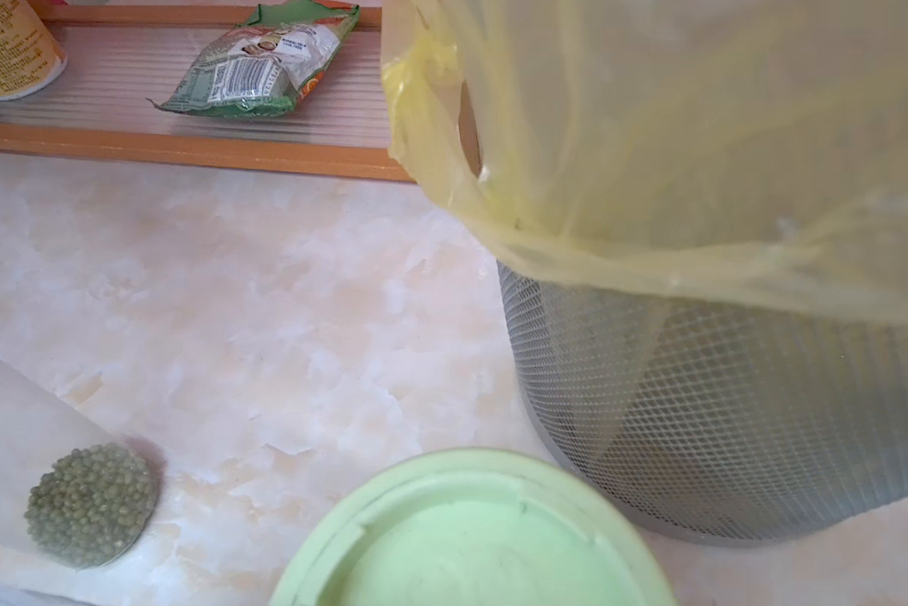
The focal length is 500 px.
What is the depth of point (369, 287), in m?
0.312
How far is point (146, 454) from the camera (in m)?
0.269
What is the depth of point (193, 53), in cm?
45.7
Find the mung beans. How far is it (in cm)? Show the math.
Position in the image: (89, 505)
Edge pixels: (55, 463), (139, 538)
Apparent span = sqrt((139 - 55)^2 + (538 - 463)^2) = 113 px
Actual span: about 5.2 cm
Distance from the camera = focal length * actual span / apparent span = 500 * 5.2 / 113 = 23.0 cm
